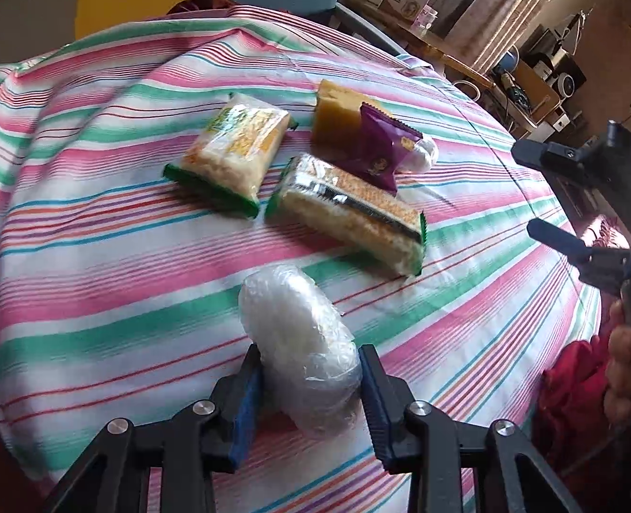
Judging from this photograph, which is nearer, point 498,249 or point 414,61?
point 498,249

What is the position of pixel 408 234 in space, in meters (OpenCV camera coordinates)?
(0.059, -0.014, 0.180)

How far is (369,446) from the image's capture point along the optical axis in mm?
122

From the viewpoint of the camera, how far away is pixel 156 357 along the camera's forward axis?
0.109 metres

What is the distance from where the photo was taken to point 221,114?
0.568 ft

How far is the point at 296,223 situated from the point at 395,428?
0.132 metres

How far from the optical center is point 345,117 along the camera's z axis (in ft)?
0.690

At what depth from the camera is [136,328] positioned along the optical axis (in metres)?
0.111

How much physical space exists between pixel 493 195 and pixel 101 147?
41.2 cm

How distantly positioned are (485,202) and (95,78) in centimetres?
43.1

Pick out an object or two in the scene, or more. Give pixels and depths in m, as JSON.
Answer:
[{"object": "striped tablecloth", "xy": [78, 275], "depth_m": 0.108}]

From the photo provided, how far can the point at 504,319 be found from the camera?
0.698ft

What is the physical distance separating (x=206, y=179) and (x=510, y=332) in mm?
260

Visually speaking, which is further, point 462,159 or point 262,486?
point 462,159

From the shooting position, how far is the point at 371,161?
8.21 inches

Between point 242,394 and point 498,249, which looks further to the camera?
point 498,249

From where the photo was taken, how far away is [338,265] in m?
0.173

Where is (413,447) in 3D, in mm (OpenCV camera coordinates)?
(26, 50, 62)
